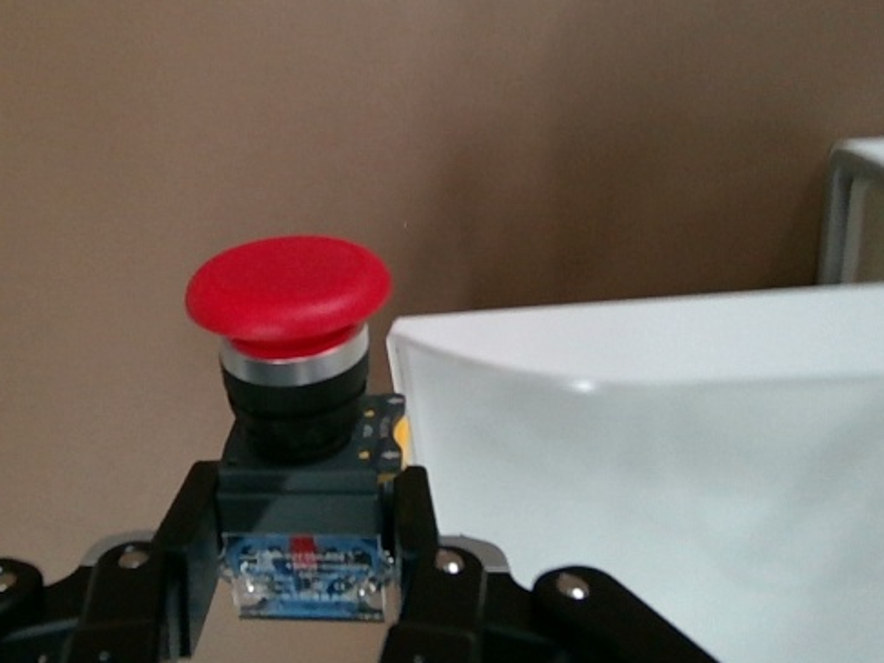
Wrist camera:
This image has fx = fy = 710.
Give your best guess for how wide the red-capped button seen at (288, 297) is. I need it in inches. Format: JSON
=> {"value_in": 1.5}
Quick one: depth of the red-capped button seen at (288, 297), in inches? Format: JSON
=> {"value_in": 5.0}
